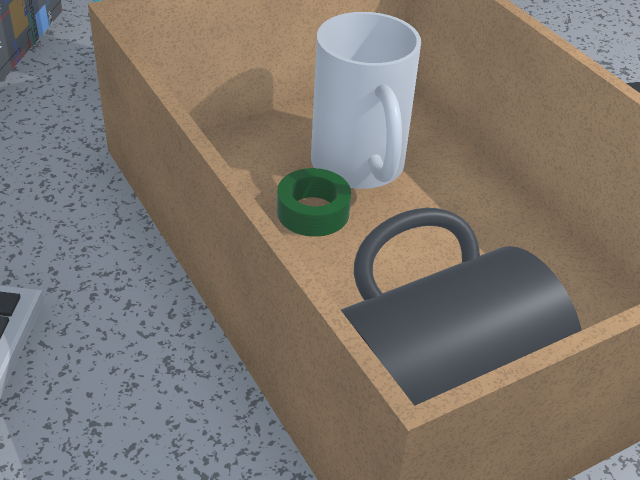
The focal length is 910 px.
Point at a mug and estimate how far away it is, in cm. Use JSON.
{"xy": [364, 96], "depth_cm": 60.2}
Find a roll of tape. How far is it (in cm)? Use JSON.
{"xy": [315, 188], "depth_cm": 63.9}
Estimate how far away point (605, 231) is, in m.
0.600
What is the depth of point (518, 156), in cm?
65.7
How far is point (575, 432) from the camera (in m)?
0.450
